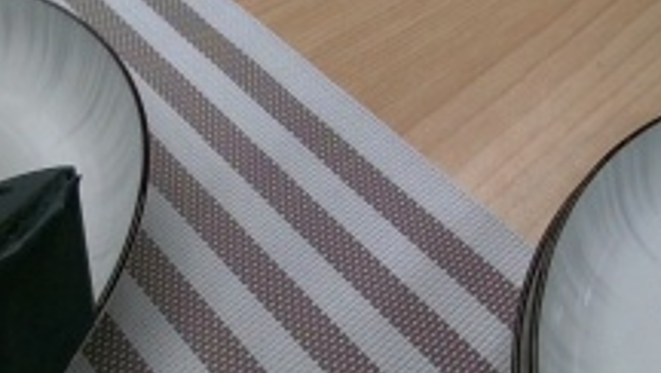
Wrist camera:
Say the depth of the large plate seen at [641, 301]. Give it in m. 0.167 meters.
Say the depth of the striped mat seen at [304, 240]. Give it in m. 0.197 meters.
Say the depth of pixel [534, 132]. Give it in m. 0.219 meters.
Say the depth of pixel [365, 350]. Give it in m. 0.178 meters.
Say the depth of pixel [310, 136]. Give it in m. 0.220 meters.
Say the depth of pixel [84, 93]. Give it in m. 0.207 meters.
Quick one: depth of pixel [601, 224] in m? 0.166 meters.
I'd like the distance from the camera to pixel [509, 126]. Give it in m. 0.221 meters.
